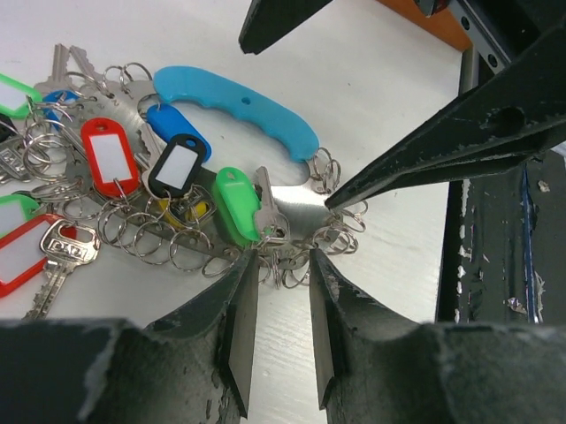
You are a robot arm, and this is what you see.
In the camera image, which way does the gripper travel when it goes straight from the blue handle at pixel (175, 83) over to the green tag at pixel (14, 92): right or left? left
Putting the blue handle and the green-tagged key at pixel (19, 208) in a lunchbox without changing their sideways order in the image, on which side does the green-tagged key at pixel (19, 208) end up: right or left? left
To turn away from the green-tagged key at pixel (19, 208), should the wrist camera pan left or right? right
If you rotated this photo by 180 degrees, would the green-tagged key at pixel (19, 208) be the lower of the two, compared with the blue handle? no
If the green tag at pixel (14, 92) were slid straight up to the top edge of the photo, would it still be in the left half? yes
